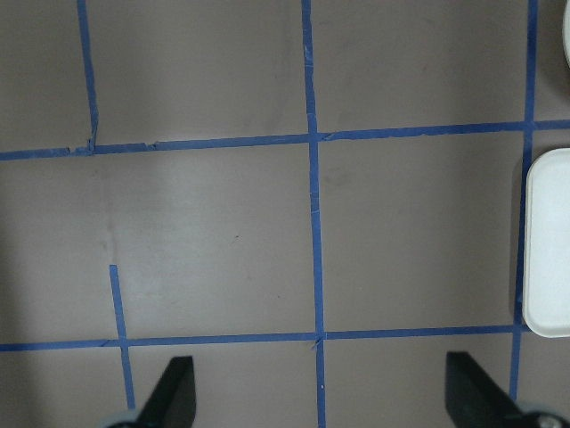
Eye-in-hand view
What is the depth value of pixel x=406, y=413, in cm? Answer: The camera is 52.4 centimetres from pixel x=406, y=413.
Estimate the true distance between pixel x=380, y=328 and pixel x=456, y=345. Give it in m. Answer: Roughly 0.095 metres.
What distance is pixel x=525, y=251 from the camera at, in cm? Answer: Roughly 48.0 centimetres from the viewpoint.
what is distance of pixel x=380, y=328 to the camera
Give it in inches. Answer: Close to 19.9 inches.
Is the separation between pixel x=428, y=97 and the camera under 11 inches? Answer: no
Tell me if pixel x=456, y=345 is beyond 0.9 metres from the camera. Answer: no
